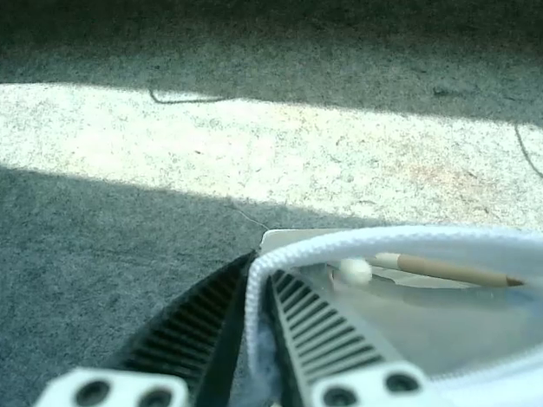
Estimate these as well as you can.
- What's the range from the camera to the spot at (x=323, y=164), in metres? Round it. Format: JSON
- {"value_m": 0.31}
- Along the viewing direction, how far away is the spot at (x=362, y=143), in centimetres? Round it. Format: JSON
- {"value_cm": 31}
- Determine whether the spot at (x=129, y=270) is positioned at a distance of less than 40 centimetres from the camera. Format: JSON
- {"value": true}
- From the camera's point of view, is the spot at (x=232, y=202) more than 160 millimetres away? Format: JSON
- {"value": true}
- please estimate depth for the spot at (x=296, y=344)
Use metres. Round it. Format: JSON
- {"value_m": 0.10}
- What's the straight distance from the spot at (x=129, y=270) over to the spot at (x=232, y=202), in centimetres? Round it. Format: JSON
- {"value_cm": 9}
